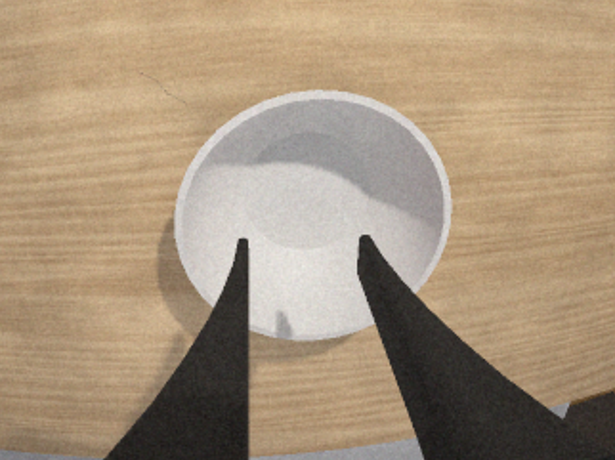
I'm trying to tell which is farther from the camera, the surface at (461, 321) or the bowl near (312, 209). Answer: the surface at (461, 321)
Which of these is closer to the viewer: the surface at (461, 262) or the surface at (96, 50)? Answer: the surface at (96, 50)
How far is the surface at (470, 132) from me, looking through this camera? Answer: 21.2 centimetres
How far is the surface at (140, 151) from me, looking through this camera? Answer: 19.9 centimetres
Estimate how far from the lens the surface at (472, 155) is. Answer: 21.8 centimetres
In this picture, how far from the camera is the surface at (111, 125)? Answer: 19.2 centimetres
